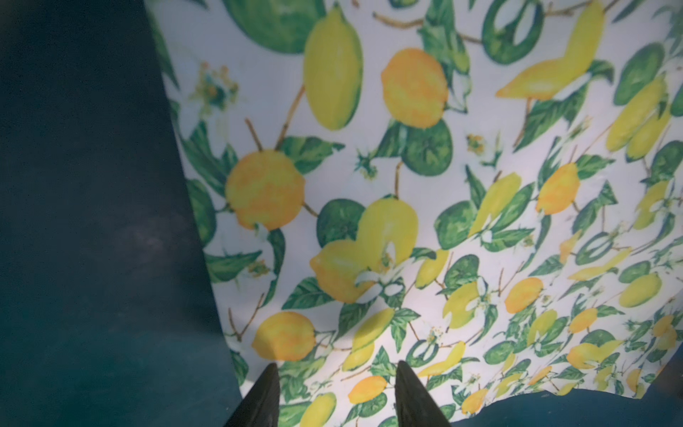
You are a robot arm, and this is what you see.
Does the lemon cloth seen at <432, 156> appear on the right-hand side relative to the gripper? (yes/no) yes
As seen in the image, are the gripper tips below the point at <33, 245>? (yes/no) Yes.
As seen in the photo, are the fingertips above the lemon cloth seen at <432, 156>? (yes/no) No.
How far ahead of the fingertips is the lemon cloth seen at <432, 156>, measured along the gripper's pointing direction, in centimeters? The lemon cloth seen at <432, 156> is 1.9 centimeters ahead.
